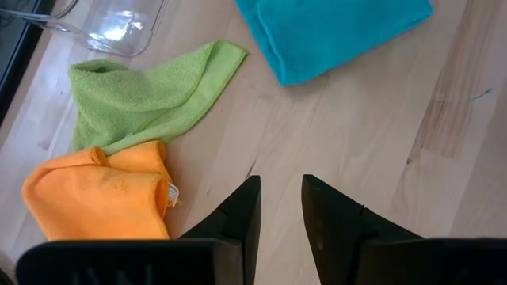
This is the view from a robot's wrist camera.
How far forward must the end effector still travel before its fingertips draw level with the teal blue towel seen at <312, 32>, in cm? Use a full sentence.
Along the tool axis, the teal blue towel seen at <312, 32> sits beyond the tool tip by 18 centimetres.
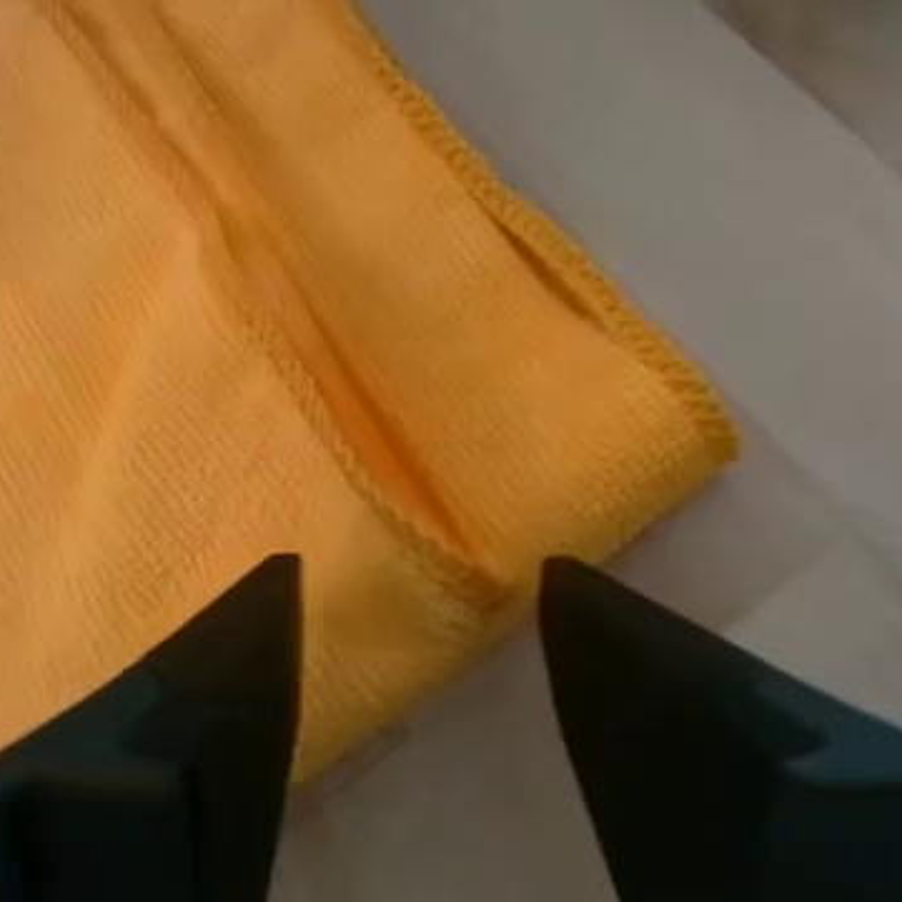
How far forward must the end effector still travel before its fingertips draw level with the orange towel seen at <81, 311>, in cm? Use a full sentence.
Along the tool axis, the orange towel seen at <81, 311> sits beyond the tool tip by 5 centimetres.
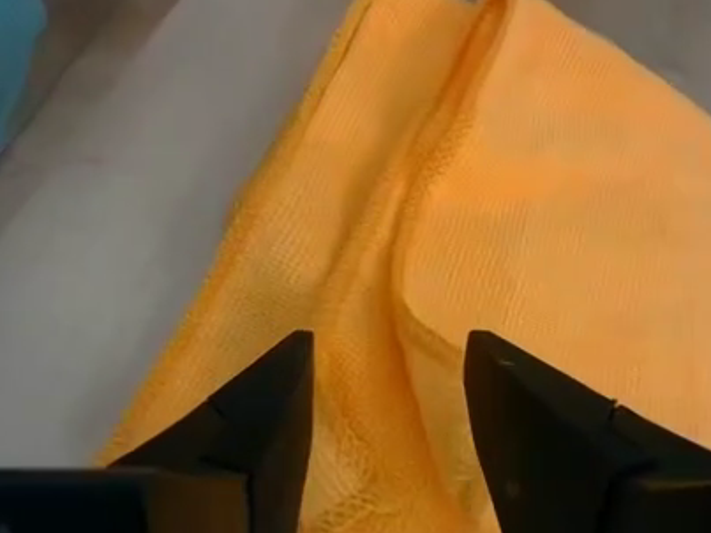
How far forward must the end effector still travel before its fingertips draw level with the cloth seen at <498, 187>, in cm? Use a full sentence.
Along the tool axis, the cloth seen at <498, 187> sits beyond the tool tip by 8 centimetres.
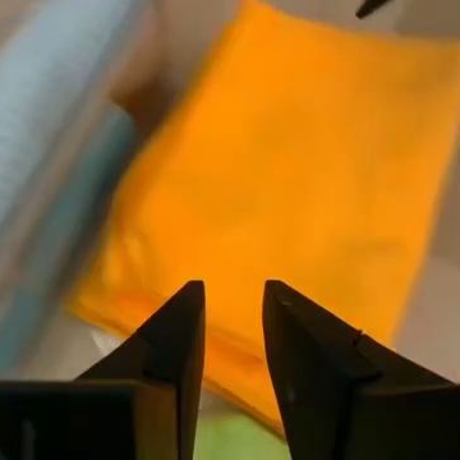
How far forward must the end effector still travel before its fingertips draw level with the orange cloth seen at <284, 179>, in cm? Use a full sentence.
Along the tool axis, the orange cloth seen at <284, 179> sits beyond the tool tip by 12 centimetres.
